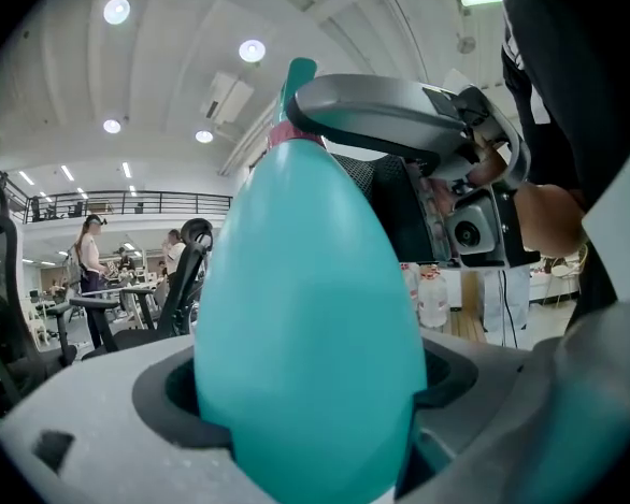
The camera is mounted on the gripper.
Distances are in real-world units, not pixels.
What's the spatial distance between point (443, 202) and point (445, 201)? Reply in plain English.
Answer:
About 2 mm apart.
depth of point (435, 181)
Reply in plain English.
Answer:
It's roughly 91 mm from the lens.
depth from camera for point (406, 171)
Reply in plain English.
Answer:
Somewhere near 96 mm.
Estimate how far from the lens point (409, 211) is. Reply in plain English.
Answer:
Approximately 95 mm.
